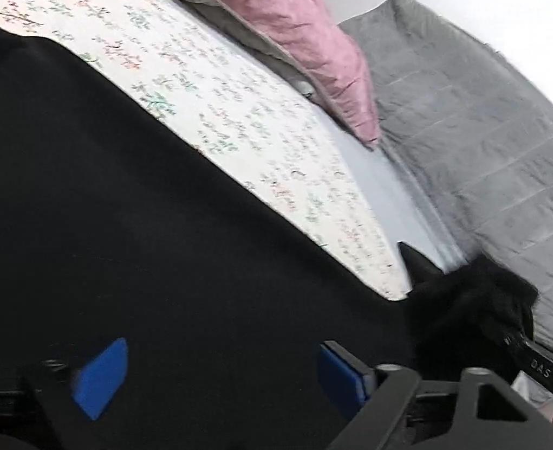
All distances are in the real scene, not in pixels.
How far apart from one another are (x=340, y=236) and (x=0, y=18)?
0.426 meters

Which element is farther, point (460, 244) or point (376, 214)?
point (460, 244)

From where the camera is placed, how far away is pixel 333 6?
206.3cm

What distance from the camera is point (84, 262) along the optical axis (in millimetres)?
160

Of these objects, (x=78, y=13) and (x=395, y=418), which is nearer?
(x=395, y=418)

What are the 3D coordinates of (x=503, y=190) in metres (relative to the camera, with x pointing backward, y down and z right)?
(-1.117, -0.118, 0.711)

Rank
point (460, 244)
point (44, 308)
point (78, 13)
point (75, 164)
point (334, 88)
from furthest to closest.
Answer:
point (460, 244)
point (334, 88)
point (78, 13)
point (75, 164)
point (44, 308)

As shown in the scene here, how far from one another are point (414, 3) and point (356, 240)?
158.5cm

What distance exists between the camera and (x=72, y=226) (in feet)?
0.535

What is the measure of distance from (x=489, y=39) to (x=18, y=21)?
1.764m

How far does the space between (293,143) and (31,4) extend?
413 mm

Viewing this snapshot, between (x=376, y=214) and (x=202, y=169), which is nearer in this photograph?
(x=202, y=169)

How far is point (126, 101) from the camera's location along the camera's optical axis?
0.785ft

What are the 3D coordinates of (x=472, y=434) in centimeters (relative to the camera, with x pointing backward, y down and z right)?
(-6.4, 3.9, 4.0)

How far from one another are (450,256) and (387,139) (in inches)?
19.68

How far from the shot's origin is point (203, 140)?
0.352 meters

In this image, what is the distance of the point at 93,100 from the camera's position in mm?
218

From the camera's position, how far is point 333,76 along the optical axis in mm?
961

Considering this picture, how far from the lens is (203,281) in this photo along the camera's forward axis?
0.705 ft

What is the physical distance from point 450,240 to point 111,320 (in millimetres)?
1142

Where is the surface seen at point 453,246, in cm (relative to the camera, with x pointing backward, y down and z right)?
(-112.6, 5.6, 53.0)

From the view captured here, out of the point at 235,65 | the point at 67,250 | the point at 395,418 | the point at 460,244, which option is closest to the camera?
the point at 395,418

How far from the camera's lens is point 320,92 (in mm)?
969
